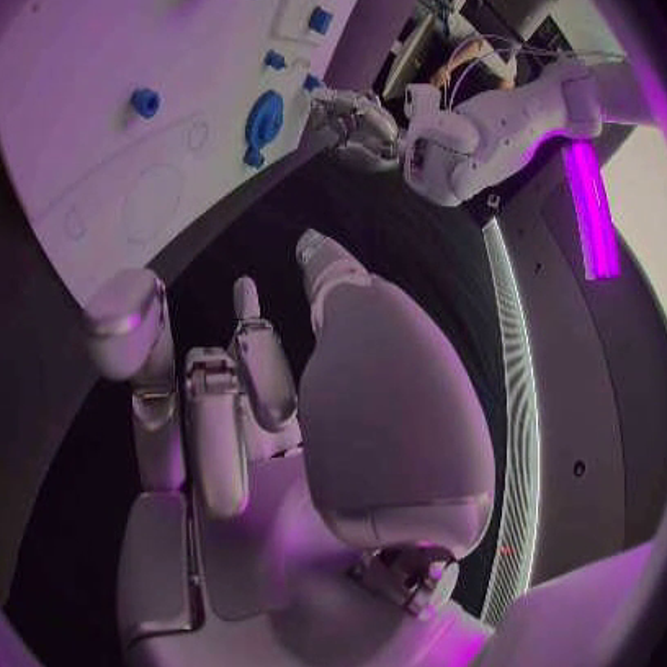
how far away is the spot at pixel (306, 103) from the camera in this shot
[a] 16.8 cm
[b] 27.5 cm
b
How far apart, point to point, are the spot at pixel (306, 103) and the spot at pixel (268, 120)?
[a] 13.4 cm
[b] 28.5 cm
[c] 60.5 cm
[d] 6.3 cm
a
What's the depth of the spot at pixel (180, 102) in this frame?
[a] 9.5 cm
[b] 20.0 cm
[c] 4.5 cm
a
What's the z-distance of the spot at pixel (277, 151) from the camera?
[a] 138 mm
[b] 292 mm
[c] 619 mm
b
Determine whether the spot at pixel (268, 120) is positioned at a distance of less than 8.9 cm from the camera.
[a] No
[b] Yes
a
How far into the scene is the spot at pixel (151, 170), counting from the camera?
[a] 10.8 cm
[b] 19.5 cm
a
